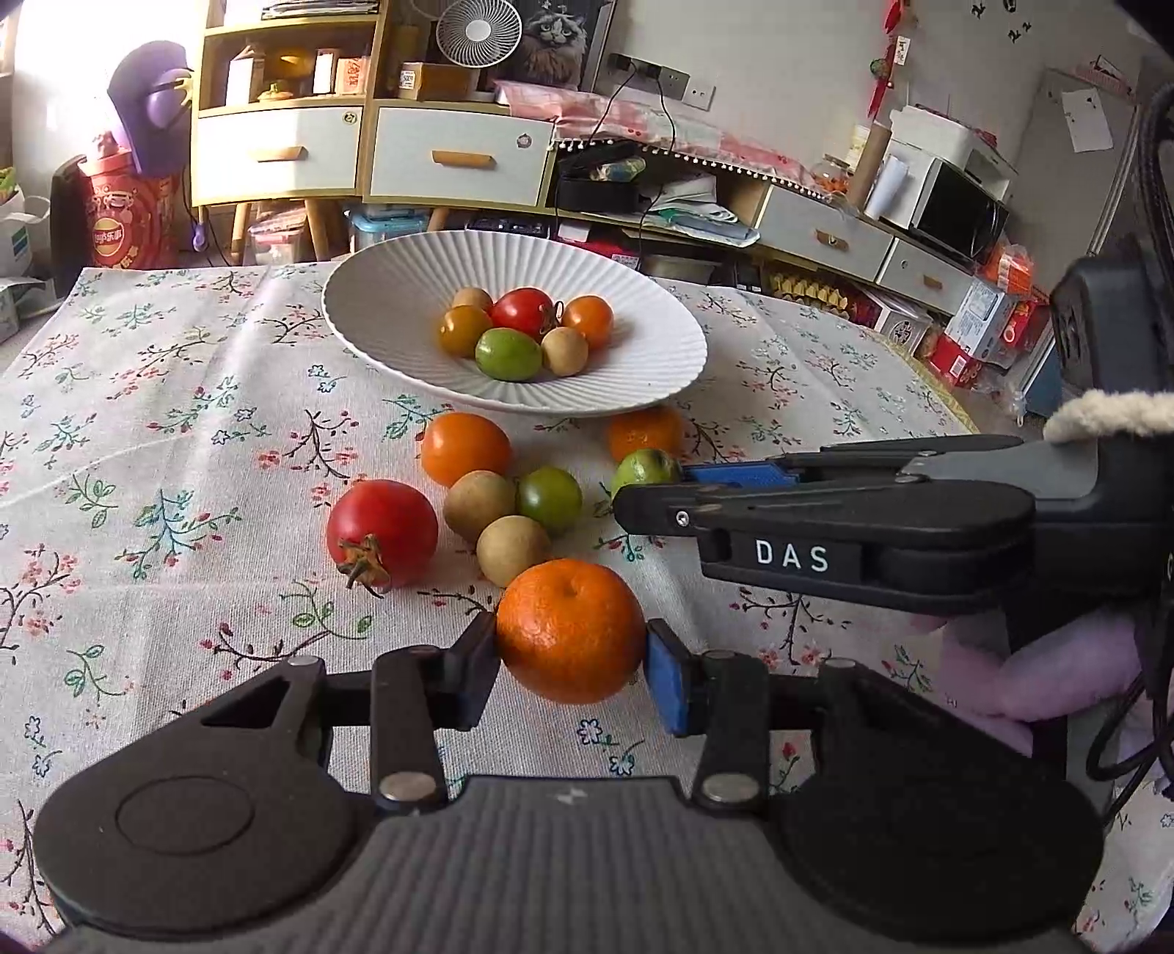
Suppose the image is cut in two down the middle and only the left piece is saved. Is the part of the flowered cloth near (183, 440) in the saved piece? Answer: yes
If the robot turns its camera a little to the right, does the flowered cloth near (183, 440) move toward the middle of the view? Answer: no
